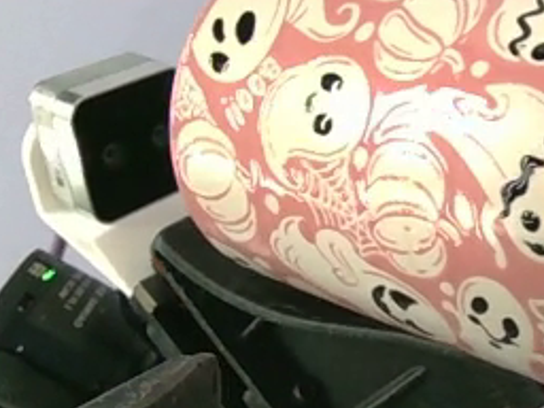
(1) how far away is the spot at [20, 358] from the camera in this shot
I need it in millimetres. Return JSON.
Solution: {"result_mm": 339}
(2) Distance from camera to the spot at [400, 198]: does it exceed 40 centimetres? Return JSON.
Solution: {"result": false}
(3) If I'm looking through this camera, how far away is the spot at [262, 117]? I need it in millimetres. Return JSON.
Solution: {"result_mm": 198}
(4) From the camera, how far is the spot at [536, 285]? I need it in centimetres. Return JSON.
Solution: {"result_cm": 15.3}
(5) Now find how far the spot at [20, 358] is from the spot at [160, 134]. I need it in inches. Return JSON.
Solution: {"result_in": 3.9}
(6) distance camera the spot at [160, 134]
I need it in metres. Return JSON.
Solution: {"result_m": 0.301}
